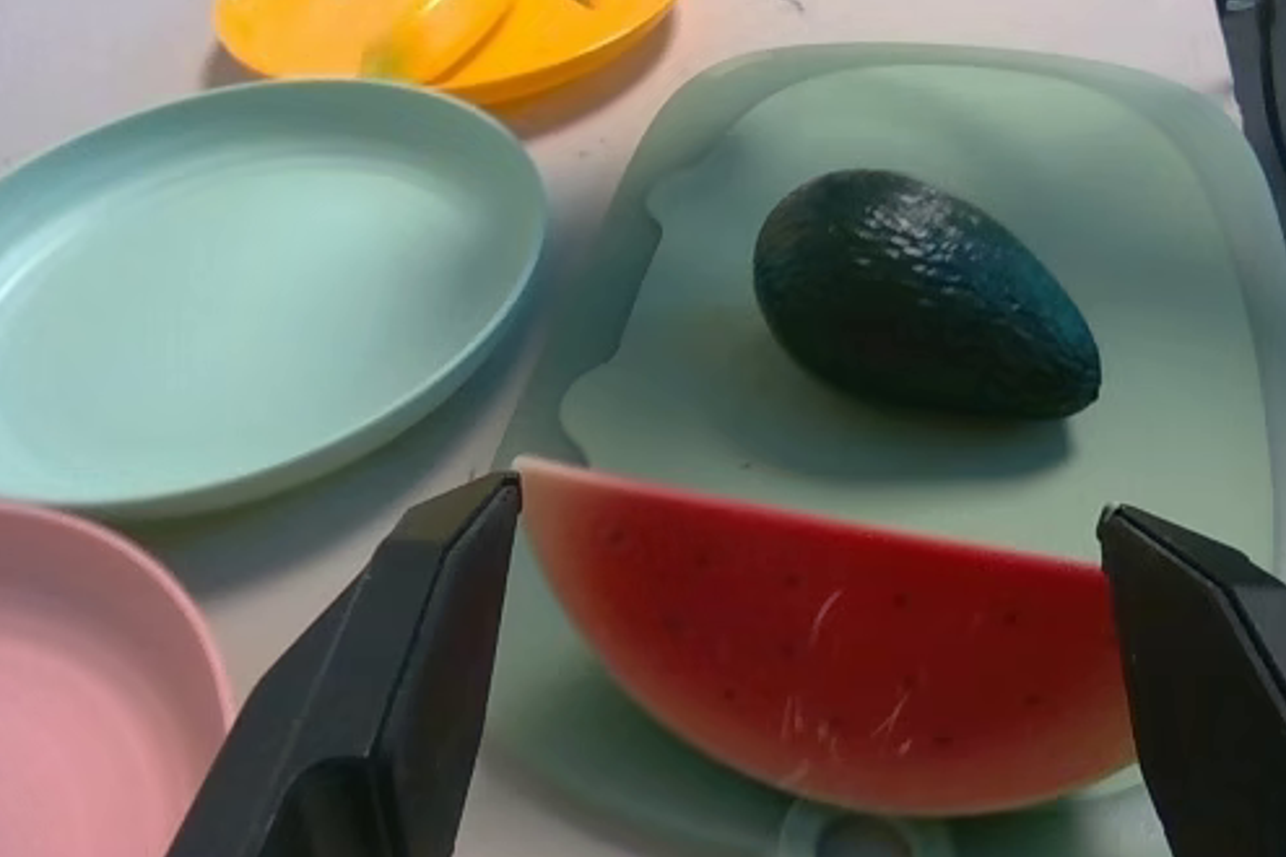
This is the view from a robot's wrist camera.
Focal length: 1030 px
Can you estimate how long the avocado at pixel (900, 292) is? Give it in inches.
3.3 inches end to end.
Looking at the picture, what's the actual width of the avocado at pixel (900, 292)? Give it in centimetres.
It's about 5.5 centimetres across.
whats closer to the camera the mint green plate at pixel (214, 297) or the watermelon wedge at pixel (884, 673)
It's the watermelon wedge.
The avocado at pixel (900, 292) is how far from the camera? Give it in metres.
Approximately 0.250 metres.
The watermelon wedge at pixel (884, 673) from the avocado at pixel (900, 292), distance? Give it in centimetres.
~10.9 centimetres
